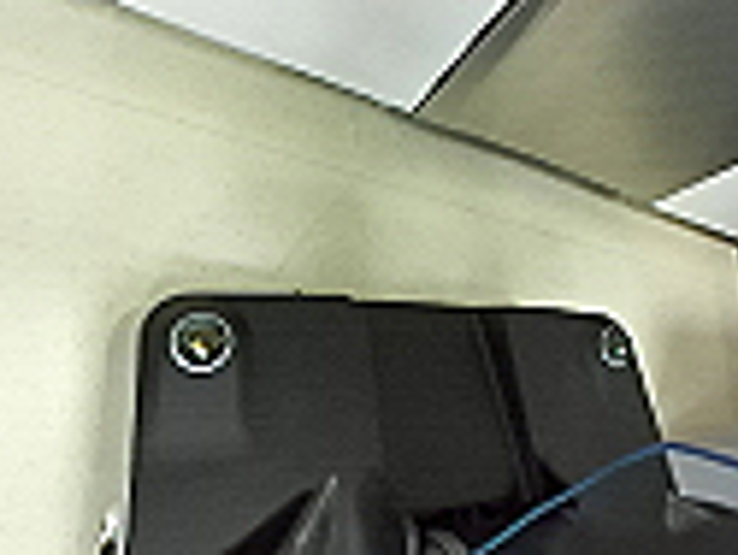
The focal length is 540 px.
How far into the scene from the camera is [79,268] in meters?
0.752

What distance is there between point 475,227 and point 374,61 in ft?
1.253

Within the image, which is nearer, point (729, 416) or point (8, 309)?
point (8, 309)

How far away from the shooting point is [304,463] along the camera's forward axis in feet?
1.646

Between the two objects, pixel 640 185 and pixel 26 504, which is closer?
pixel 26 504

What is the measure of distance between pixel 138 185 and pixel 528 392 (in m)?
0.620

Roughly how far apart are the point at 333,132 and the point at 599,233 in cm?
66.1

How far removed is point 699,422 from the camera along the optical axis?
3.822 feet

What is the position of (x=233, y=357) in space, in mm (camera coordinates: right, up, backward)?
(-126, -75, -513)

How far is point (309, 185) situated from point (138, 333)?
1.616ft

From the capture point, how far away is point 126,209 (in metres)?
0.796

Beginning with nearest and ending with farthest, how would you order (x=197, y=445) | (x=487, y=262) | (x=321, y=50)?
(x=197, y=445) < (x=321, y=50) < (x=487, y=262)

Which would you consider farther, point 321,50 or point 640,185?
point 640,185

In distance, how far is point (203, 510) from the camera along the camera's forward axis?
1.512 feet

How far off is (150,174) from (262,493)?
1.767 feet

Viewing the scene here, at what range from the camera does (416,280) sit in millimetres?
961

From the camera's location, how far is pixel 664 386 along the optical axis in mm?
1151

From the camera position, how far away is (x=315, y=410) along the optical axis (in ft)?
1.721

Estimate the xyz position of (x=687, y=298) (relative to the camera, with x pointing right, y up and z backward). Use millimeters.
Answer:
(796, -52, -1277)

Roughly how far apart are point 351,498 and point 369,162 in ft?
2.129

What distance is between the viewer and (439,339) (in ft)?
2.170

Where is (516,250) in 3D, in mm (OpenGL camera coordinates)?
(305, 55, -1084)

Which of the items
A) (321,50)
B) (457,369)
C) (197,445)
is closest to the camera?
(197,445)
